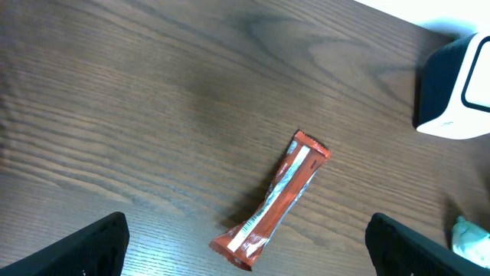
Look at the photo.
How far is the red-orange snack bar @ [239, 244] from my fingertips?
17.8 cm

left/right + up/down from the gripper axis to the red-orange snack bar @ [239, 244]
0.7 cm to the left, 13.9 cm down

